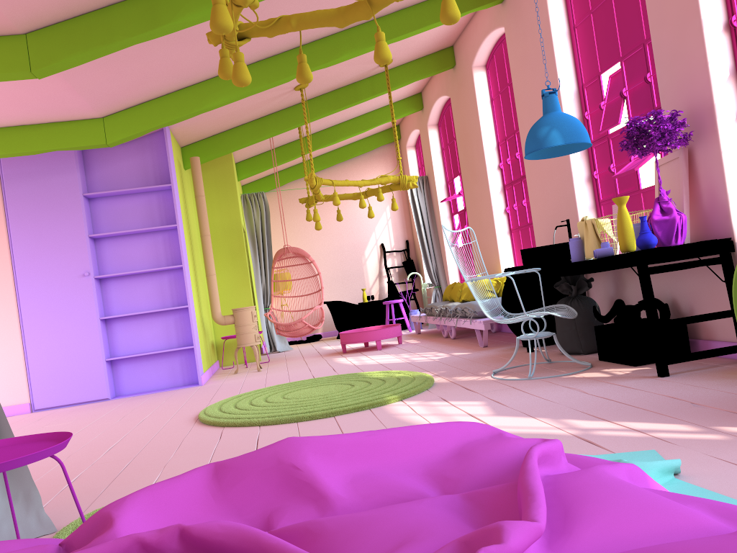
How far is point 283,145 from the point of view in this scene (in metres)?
10.8

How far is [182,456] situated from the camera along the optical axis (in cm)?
373

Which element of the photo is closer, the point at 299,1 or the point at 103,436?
the point at 103,436

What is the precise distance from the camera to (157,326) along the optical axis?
295 inches

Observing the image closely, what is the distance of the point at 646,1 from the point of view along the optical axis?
4.74m

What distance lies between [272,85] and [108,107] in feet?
5.47

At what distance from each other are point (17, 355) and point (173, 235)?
213 centimetres

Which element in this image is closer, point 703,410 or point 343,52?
point 703,410

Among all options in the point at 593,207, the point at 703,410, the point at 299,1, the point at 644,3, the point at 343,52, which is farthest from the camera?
the point at 343,52

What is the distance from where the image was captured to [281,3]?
18.6 ft

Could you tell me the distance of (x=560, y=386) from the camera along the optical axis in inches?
166

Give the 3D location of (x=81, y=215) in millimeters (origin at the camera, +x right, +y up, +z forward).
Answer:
(-3222, 766, 7170)

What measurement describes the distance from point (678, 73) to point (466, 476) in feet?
13.6

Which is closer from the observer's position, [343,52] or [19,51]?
[19,51]

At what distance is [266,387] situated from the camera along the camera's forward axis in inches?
232

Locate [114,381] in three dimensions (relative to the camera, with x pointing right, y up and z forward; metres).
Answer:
(-2.94, -1.14, 7.40)

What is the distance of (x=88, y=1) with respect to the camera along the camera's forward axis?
442cm

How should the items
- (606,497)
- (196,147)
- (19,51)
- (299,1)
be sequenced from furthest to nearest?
(196,147)
(299,1)
(19,51)
(606,497)

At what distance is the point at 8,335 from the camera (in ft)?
23.1

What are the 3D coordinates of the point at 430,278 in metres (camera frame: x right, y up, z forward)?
(1.12, 0.10, 11.44)

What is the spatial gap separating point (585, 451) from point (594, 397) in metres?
1.12

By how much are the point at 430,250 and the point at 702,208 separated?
23.1 ft

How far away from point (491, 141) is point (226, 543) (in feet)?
26.7
